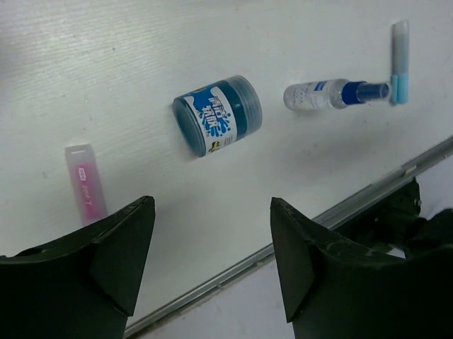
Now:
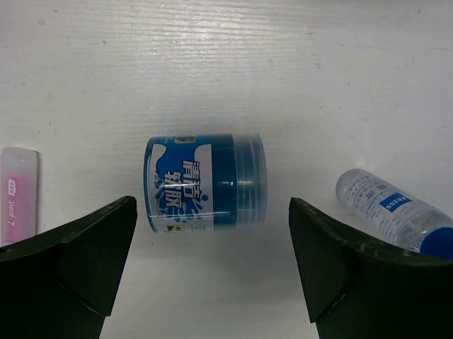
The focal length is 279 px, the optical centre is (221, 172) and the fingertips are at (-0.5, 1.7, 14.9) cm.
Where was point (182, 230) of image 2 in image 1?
[219, 145]
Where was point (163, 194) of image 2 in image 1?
[206, 120]
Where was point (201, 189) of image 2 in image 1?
[225, 110]
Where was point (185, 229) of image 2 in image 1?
[221, 143]
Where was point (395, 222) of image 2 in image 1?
[325, 95]
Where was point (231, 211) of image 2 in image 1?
[244, 121]
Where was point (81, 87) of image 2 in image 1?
[107, 85]
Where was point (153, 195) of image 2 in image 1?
[200, 123]
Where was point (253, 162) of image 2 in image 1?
[246, 89]
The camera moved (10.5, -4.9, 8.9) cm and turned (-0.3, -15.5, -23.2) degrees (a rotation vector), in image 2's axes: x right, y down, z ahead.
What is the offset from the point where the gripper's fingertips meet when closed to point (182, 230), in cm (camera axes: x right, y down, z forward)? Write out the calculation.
Match in image 1: (219, 145)
Lens distortion: small
Without the rotation = (219, 145) rotated by (0.3, 15.5, 23.2) degrees = (306, 159)
Shift in x = 306 - 182 = 124 px
Pixels from centre = 306 - 221 = 85 px
Depth = (focal length * move right - pixels from centre * move ahead) / shift = (279 * 10.5 - 85 * 8.9) / 124 = (2929.5 - 756.5) / 124 = 2173 / 124 = 17.5 cm
Right of the camera = (x - centre x) * depth / focal length = (182 - 221) * 17.5 / 279 = -2.4 cm
Down from the camera = (y - centre y) * depth / focal length = (230 - 172) * 17.5 / 279 = 3.6 cm
From the fingertips = (right, down, depth) - fingertips = (-2.4, 3.6, 17.5) - (-0.5, 1.7, 14.9) = (-1.9, 1.9, 2.6) cm
Would the fingertips close on that exact spot? no
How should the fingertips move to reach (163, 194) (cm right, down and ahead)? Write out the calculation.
Match in image 1: (206, 120)
Lens distortion: small
Without the rotation = (206, 120) rotated by (0.3, 15.5, 23.2) degrees = (303, 131)
Shift in x = 303 - 163 = 140 px
Pixels from centre = 303 - 221 = 82 px
Depth = (focal length * move right - pixels from centre * move ahead) / shift = (279 * 10.5 - 82 * 8.9) / 140 = (2929.5 - 729.8) / 140 = 2199.7 / 140 = 15.7 cm
Right of the camera = (x - centre x) * depth / focal length = (163 - 221) * 15.7 / 279 = -3.3 cm
Down from the camera = (y - centre y) * depth / focal length = (194 - 172) * 15.7 / 279 = 1.2 cm
From the fingertips = (right, down, depth) - fingertips = (-3.3, 1.2, 15.7) - (-0.5, 1.7, 14.9) = (-2.8, -0.5, 0.8) cm
Would the fingertips close on that exact spot? maybe
